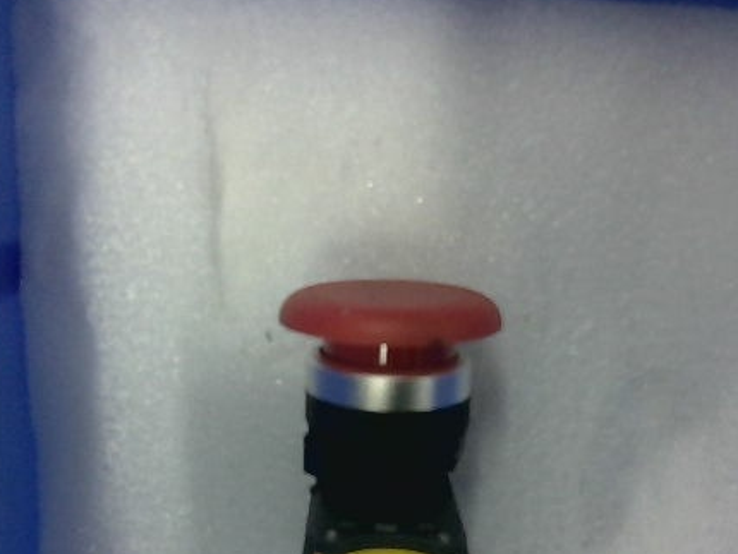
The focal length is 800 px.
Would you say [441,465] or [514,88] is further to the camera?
[514,88]

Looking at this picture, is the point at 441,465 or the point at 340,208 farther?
the point at 340,208

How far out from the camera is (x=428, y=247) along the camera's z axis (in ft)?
0.529

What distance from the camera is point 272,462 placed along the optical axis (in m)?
0.165

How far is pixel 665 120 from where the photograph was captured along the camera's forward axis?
0.159m

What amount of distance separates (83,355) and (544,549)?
106 mm

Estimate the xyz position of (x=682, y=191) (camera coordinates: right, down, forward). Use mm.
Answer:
(62, -17, 161)

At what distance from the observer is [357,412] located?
0.428 feet

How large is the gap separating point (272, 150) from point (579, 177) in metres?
0.061

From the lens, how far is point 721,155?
160 millimetres

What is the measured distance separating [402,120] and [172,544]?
0.101 metres

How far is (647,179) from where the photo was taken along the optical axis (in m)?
0.160

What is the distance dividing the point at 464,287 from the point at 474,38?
0.048 m

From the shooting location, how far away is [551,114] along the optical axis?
0.159m

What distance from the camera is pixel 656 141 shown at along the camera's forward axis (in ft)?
0.524

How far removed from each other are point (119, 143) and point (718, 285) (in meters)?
0.123

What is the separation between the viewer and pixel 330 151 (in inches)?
6.25

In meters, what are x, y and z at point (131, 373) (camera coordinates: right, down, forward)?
(-0.049, 0.020, 0.162)

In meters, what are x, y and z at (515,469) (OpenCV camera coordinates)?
(0.031, 0.041, 0.166)

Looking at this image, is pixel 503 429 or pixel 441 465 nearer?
pixel 441 465

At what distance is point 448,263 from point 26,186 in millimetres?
85
